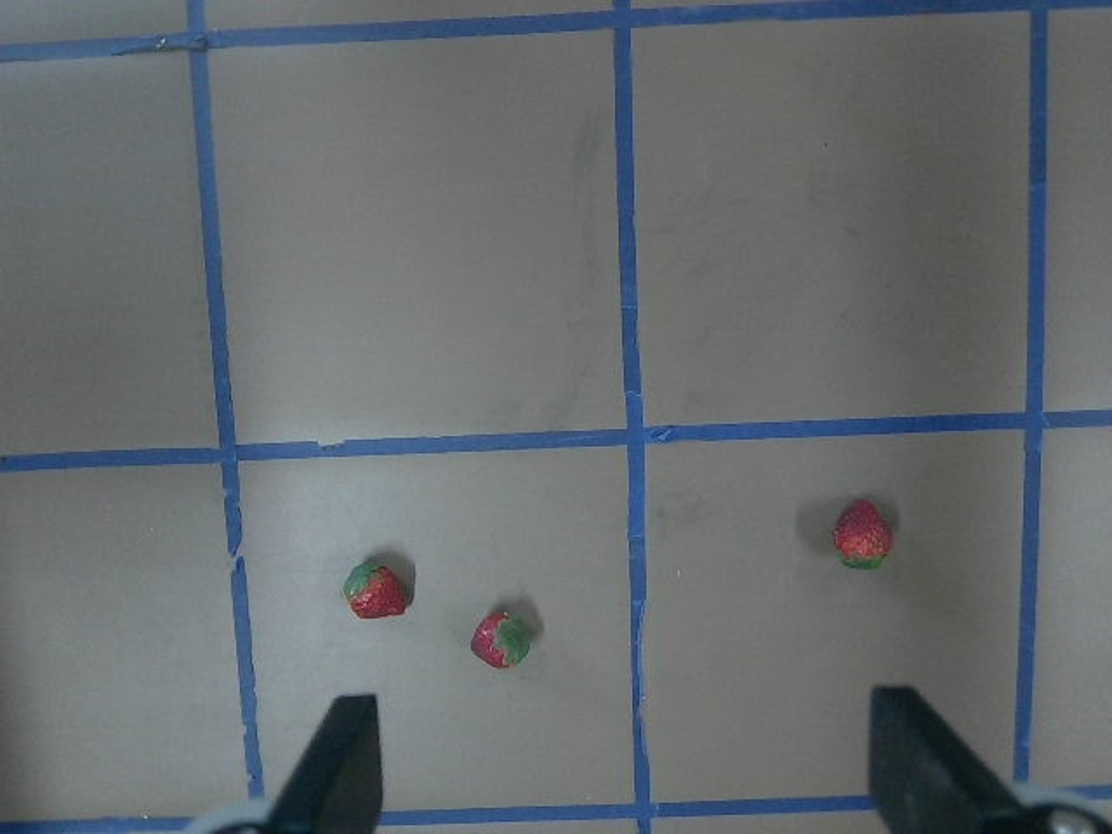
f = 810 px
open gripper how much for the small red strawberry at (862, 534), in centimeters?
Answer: 3.2 centimeters
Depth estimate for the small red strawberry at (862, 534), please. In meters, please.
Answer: 0.461 meters
